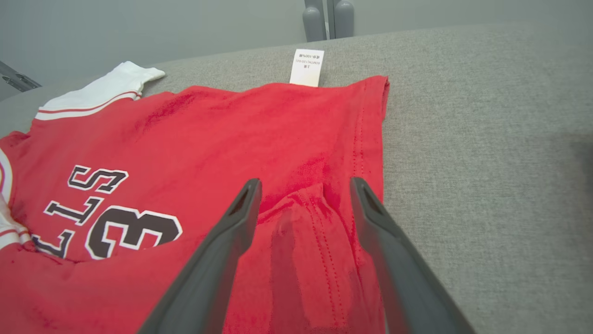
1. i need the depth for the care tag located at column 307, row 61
~201 millimetres
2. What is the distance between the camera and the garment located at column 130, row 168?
~206 millimetres
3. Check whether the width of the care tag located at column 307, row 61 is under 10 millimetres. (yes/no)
no
